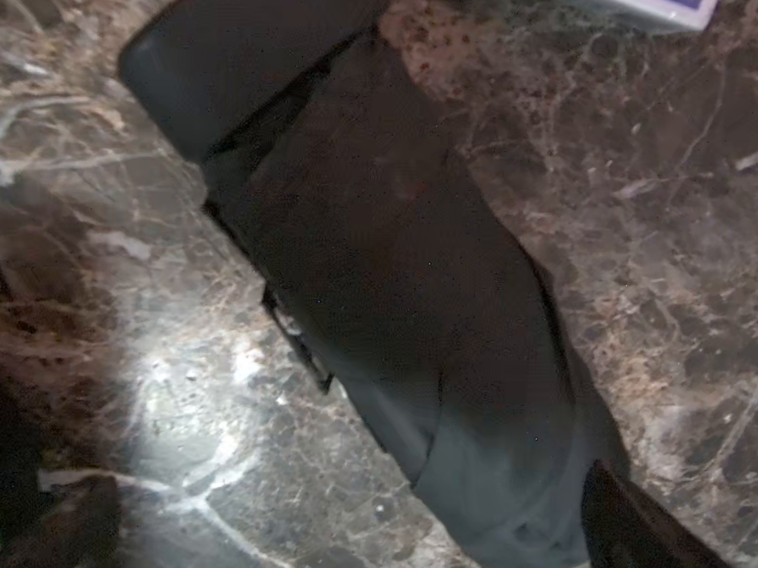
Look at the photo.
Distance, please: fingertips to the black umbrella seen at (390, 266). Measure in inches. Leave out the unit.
1.8
